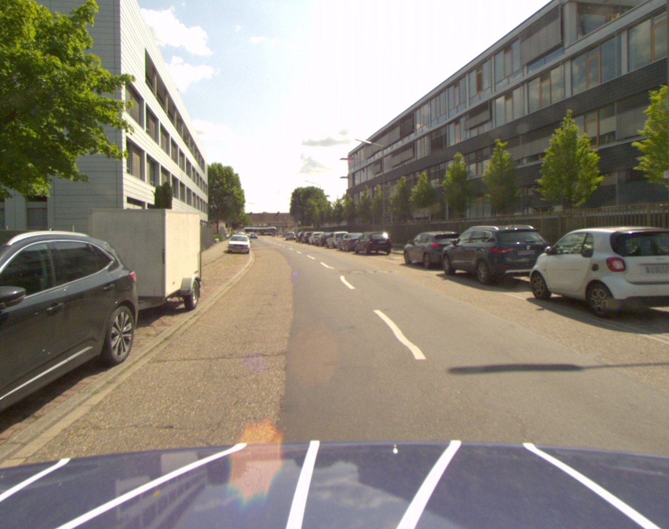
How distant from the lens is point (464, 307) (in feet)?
29.5

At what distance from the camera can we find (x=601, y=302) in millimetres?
7261

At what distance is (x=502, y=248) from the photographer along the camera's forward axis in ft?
36.3

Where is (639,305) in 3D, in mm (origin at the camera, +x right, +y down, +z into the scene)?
(4831, 623, 6919)

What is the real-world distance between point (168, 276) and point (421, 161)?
4363cm

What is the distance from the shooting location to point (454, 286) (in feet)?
40.6

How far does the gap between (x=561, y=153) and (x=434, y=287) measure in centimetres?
935

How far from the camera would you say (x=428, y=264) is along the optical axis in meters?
16.6

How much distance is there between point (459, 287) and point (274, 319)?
618cm

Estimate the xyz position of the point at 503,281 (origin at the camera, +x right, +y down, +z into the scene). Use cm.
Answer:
(438, 42, 1114)

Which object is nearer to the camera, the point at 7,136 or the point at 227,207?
the point at 7,136

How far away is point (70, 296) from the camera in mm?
4149

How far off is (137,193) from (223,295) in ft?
50.6

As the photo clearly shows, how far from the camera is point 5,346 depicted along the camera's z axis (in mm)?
3126

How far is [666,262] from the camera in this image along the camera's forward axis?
6995 millimetres

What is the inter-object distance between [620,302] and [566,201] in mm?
11477

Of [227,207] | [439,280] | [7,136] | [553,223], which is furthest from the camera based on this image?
[227,207]

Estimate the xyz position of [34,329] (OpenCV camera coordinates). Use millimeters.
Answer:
(-2531, 539, 3440)

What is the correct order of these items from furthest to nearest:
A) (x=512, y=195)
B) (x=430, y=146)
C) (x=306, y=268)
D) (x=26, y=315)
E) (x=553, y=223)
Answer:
(x=430, y=146) → (x=512, y=195) → (x=306, y=268) → (x=553, y=223) → (x=26, y=315)

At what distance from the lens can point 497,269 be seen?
11.0 metres

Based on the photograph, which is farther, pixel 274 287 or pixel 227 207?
pixel 227 207

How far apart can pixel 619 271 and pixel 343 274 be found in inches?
375
